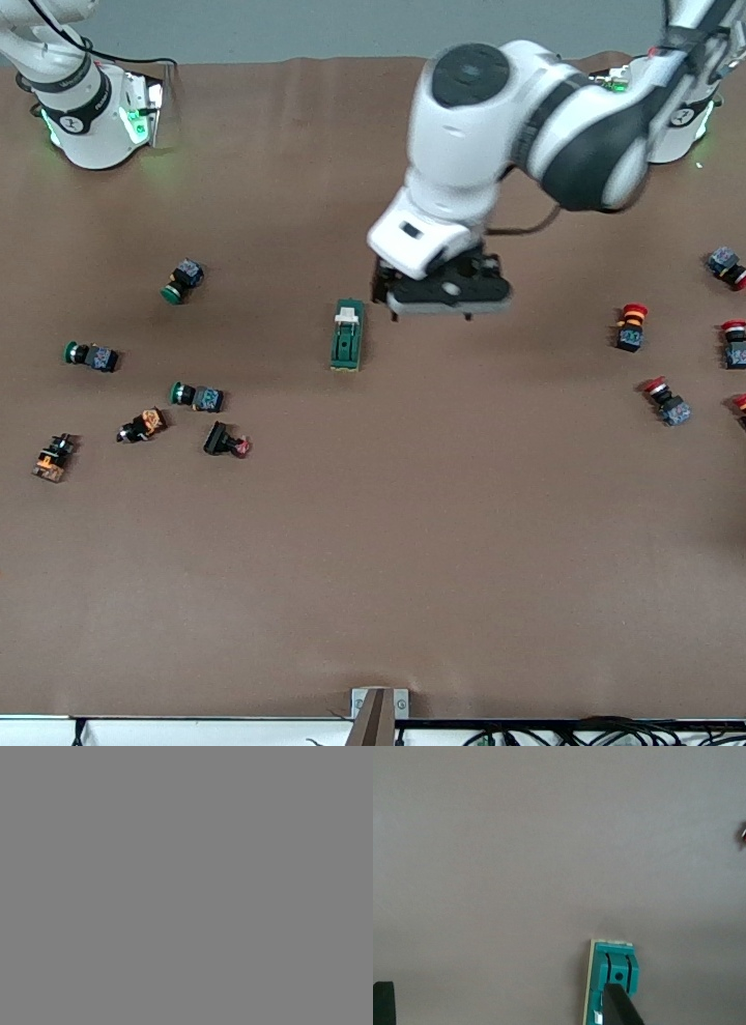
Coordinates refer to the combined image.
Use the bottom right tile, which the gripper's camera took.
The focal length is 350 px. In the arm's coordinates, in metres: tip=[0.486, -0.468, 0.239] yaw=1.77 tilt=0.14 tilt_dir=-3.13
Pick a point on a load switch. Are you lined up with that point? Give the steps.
Load switch: pixel (616, 972)
Spot straight below the gripper: (507, 934)
Gap right in the image ≈ 0.113 m
Gap up in the image ≈ -0.036 m
Image right, in the arm's axes = (cos(yaw), sin(yaw)) = (cos(1.77), sin(1.77)) = (-0.198, 0.980)
Image up, in the arm's axes = (-sin(yaw), cos(yaw)) = (-0.980, -0.198)
Move = gap right × image right + gap up × image up = 0.113 × (-0.198, 0.980) + (-0.036) × (-0.980, -0.198) = (0.013, 0.118) m
Target = tip + move = (0.486, -0.468) + (0.013, 0.118) = (0.499, -0.350) m
Length of the move = √(0.013² + 0.118²) = 0.119 m
Lined up (within 0.02 m)? 0.119 ≥ 0.02, so no
